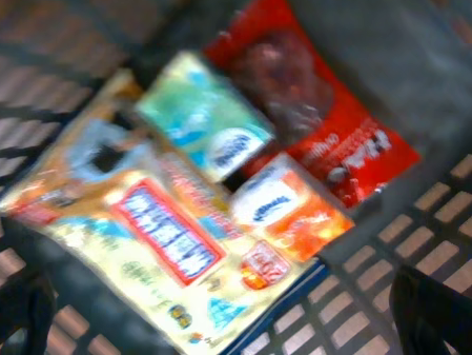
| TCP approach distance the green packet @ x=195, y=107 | 14.4 centimetres |
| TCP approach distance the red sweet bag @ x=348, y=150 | 15.3 centimetres |
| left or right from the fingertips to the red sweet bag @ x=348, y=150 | right |
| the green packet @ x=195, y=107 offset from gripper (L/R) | 1.9 centimetres to the left |
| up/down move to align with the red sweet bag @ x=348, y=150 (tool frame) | 2.4 centimetres down |
